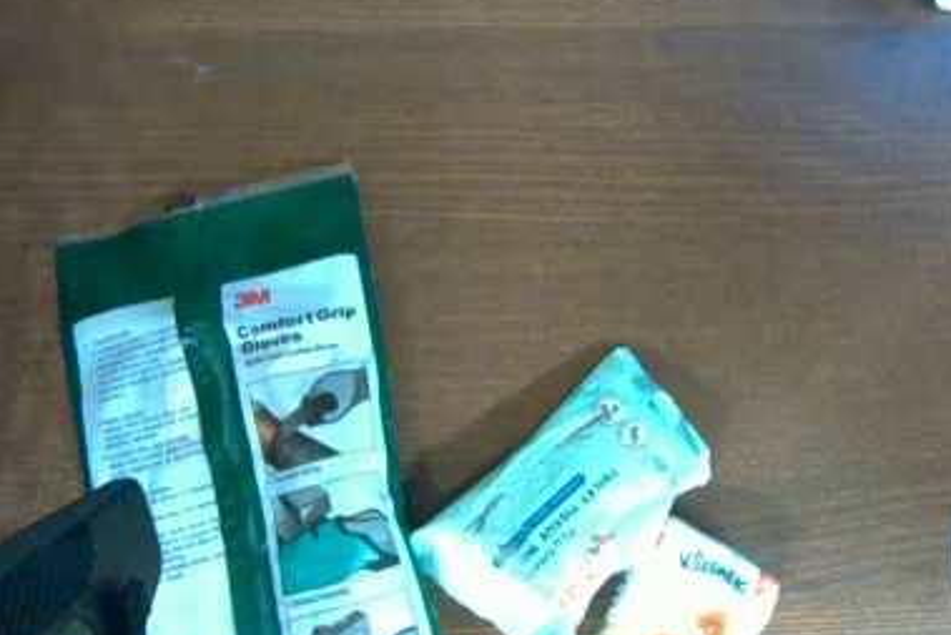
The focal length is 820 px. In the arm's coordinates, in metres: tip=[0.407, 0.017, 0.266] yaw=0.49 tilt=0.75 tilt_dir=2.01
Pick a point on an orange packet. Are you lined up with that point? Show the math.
Orange packet: at (691, 613)
Spot straight below the gripper: (531, 490)
Gap right in the picture ≈ 0.066 m
Gap up in the picture ≈ -0.046 m
Picture right, in the arm's axes = (cos(yaw), sin(yaw)) = (cos(0.49), sin(0.49)) = (0.882, 0.471)
Picture up, in the arm's axes = (-sin(yaw), cos(yaw)) = (-0.471, 0.882)
Move = gap right · picture right + gap up · picture up = 0.066 · (0.882, 0.471) + (-0.046) · (-0.471, 0.882) = (0.080, -0.009) m
Target = tip + move = (0.407, 0.017) + (0.080, -0.009) = (0.487, 0.008) m
Length of the move = √(0.080² + (-0.009)²) = 0.081 m
Lined up (within 0.02 m)? 0.081 ≥ 0.02, so no
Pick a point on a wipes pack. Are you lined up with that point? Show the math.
Wipes pack: at (555, 523)
Spot straight below the gripper: (531, 490)
Gap right in the picture ≈ 0.010 m
Gap up in the picture ≈ -0.012 m
Picture right, in the arm's axes = (cos(yaw), sin(yaw)) = (cos(0.49), sin(0.49)) = (0.882, 0.471)
Picture up, in the arm's axes = (-sin(yaw), cos(yaw)) = (-0.471, 0.882)
Move = gap right · picture right + gap up · picture up = 0.010 · (0.882, 0.471) + (-0.012) · (-0.471, 0.882) = (0.014, -0.006) m
Target = tip + move = (0.407, 0.017) + (0.014, -0.006) = (0.421, 0.011) m
Length of the move = √(0.014² + (-0.006)²) = 0.015 m
Lined up (within 0.02 m)? 0.015 < 0.02, so yes
